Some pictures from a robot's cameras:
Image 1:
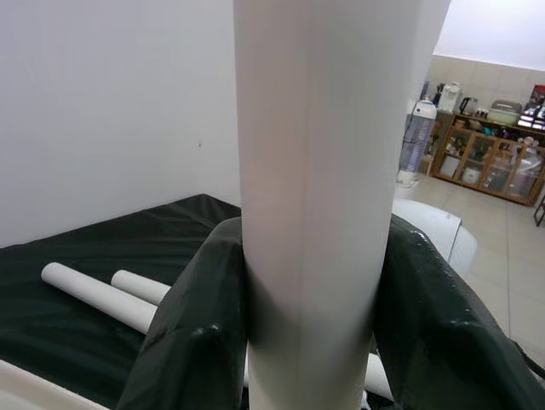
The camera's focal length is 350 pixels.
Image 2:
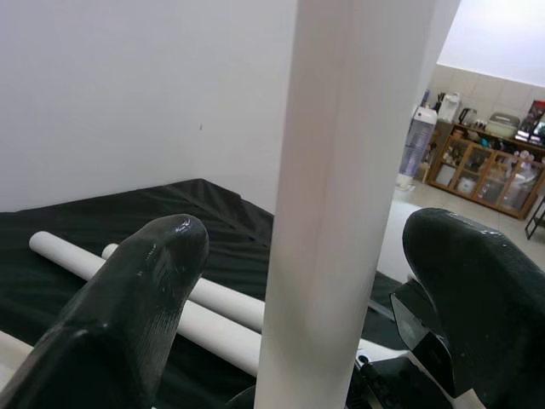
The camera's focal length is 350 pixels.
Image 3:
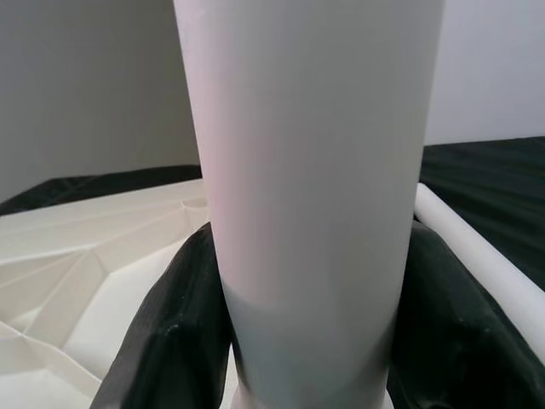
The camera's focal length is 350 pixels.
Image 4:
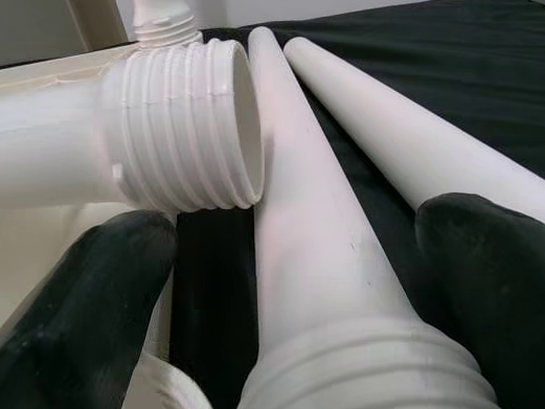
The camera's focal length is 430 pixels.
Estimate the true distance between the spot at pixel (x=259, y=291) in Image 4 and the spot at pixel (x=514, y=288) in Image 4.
roughly 5.9 cm

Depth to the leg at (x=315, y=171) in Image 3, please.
Around 5.3 cm.

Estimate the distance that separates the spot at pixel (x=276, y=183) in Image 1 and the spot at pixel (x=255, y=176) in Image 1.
Close to 0.5 cm.

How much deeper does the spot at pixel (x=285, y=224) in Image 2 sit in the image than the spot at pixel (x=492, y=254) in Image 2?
Around 2.1 cm deeper.

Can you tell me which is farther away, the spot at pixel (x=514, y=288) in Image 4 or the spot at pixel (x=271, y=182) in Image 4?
The spot at pixel (x=271, y=182) in Image 4 is the more distant one.

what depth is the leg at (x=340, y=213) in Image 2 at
8.5 cm or so.

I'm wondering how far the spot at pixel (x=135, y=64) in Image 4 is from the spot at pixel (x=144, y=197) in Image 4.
~3.1 cm

